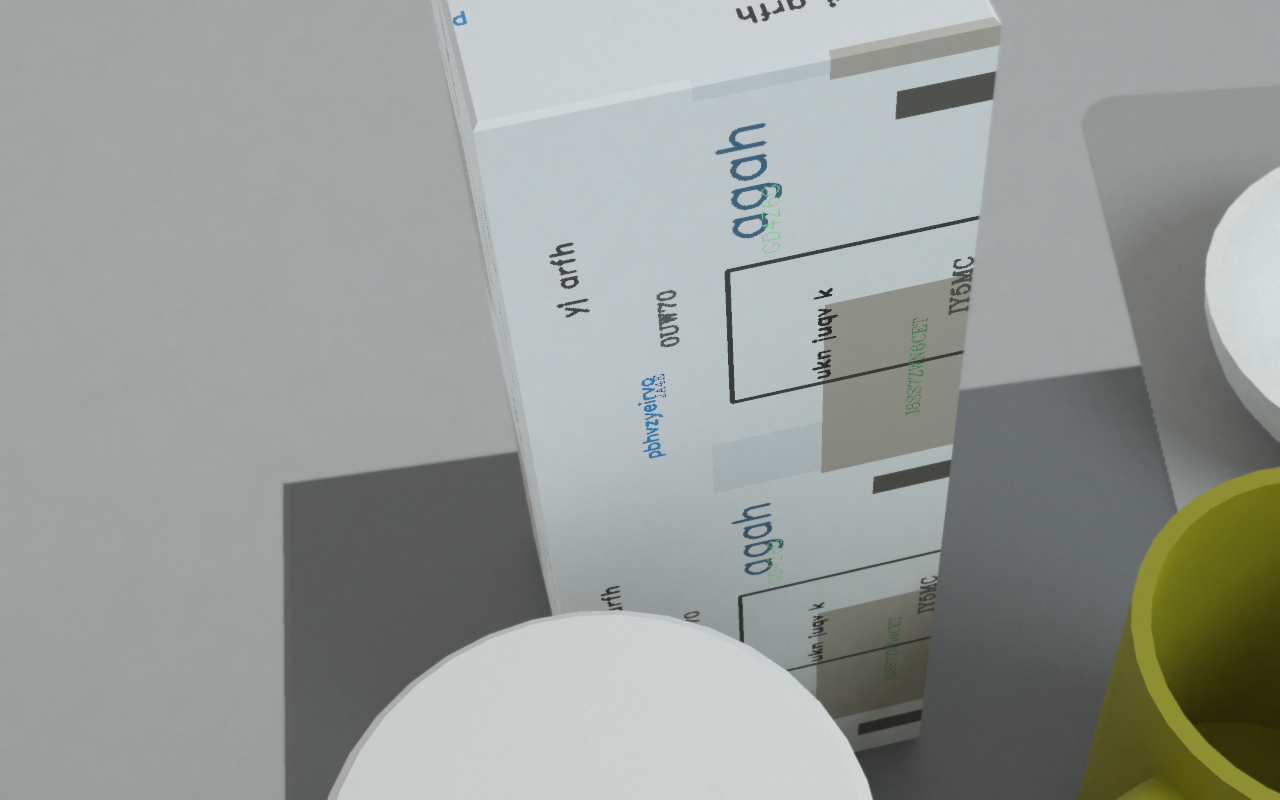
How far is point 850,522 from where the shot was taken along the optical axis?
305mm

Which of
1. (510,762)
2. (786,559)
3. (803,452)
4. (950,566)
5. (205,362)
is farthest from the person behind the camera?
(205,362)

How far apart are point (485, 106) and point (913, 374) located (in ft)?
0.28

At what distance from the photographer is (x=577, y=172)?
9.05 inches

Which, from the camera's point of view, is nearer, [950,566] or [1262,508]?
[1262,508]

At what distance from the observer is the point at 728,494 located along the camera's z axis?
0.954 feet

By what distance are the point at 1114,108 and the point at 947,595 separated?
154mm

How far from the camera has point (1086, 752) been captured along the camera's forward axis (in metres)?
0.37

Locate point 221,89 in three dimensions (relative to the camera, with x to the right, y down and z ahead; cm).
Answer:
(-42.6, -31.6, 189.8)

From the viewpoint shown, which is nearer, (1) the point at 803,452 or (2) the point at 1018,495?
(1) the point at 803,452

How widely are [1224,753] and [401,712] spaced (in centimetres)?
17.8

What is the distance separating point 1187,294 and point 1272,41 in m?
1.53

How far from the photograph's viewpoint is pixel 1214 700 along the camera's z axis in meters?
0.36

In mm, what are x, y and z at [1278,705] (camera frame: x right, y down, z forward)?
(122, 58, 356)

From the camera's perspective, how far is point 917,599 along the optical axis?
32.9 cm

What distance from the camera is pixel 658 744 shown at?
25.7cm

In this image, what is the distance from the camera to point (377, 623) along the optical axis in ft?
1.30

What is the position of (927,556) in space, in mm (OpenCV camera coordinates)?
(49, 27, 319)

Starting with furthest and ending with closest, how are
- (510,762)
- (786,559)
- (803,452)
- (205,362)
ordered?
(205,362)
(786,559)
(803,452)
(510,762)

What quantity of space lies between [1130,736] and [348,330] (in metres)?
1.44

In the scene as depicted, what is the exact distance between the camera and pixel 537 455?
27.2 cm

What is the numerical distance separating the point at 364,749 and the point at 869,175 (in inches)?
4.13

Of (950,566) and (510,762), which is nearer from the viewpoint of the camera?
(510,762)
